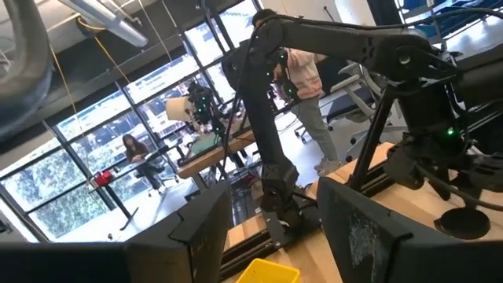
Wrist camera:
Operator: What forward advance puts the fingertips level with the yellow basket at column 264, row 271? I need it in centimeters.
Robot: 26.4 centimeters from the fingertips.
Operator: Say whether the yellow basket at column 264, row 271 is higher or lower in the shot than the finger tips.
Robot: The yellow basket at column 264, row 271 is lower in the shot.
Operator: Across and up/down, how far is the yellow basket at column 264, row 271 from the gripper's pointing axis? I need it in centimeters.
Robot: Shift 1.0 centimeters right and 32.7 centimeters down.
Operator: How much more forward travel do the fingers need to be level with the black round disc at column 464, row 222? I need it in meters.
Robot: 0.150 meters more.
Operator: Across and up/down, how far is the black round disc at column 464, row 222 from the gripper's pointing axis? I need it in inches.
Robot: You'd move 9.3 inches right and 5.2 inches down.
